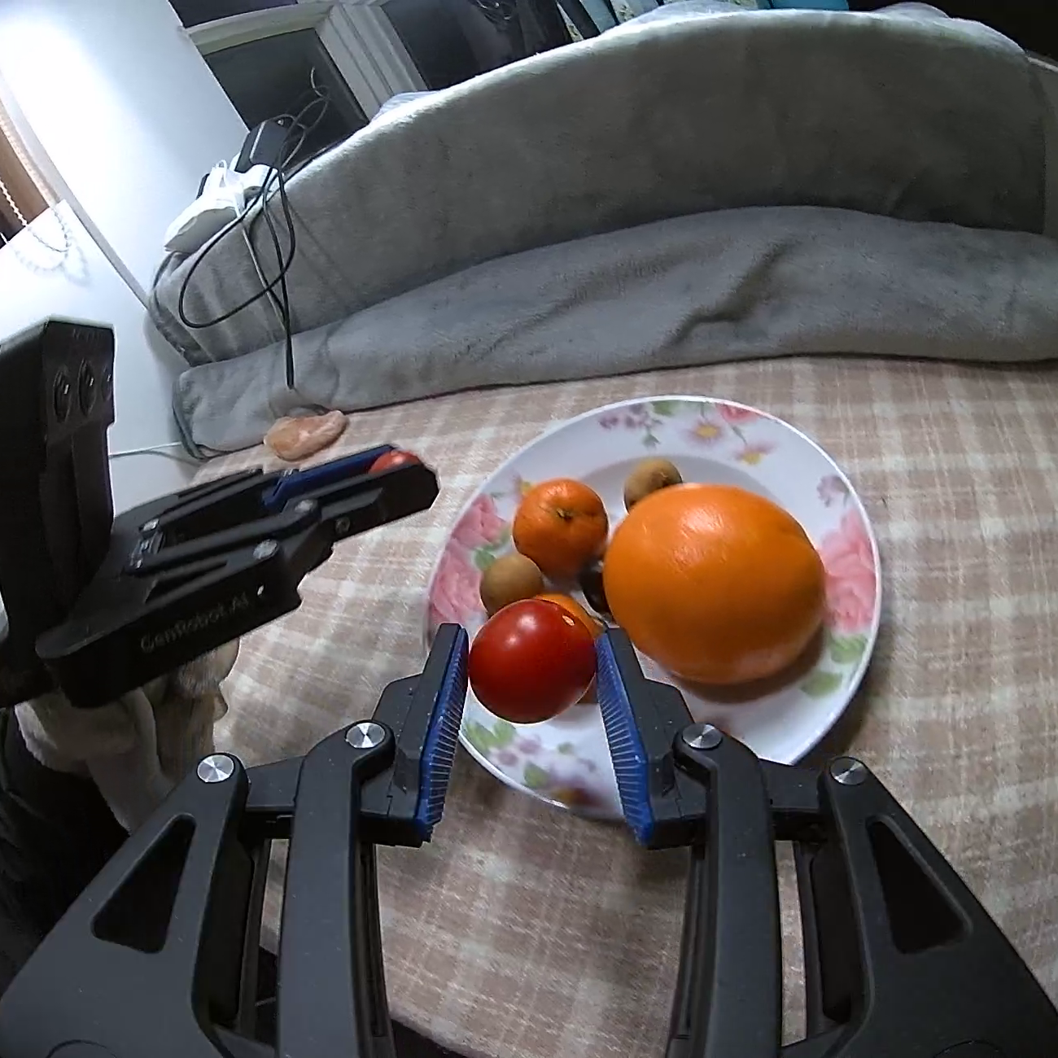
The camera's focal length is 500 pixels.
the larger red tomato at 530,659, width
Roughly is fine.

30 mm

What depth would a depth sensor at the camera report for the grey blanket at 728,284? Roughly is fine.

244 mm

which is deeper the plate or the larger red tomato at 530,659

The plate

